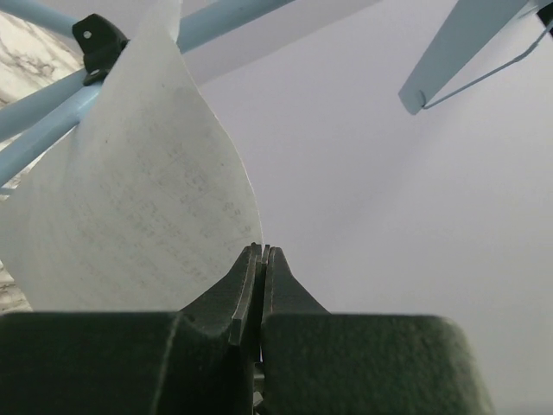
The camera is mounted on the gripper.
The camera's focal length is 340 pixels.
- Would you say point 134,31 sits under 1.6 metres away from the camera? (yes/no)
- Yes
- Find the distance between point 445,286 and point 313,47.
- 0.648 metres
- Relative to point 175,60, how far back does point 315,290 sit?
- 0.631 metres
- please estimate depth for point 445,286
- 0.722 metres
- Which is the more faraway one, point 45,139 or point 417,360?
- Point 45,139
